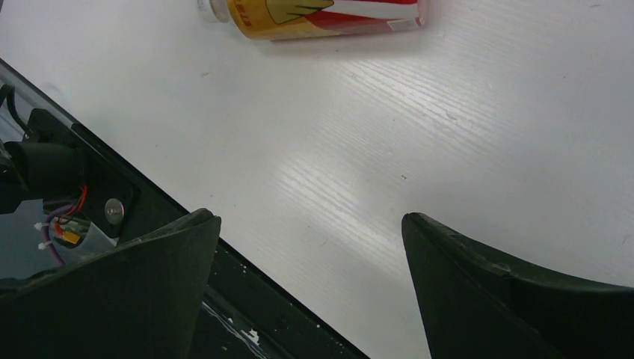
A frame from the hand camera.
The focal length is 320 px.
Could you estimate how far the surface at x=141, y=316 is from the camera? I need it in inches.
3.4 in
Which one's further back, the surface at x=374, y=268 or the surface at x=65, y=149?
the surface at x=65, y=149
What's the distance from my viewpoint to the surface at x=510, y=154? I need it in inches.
8.9 in
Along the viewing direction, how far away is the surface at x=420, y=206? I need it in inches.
9.8 in
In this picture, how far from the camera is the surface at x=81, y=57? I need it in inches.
15.1 in
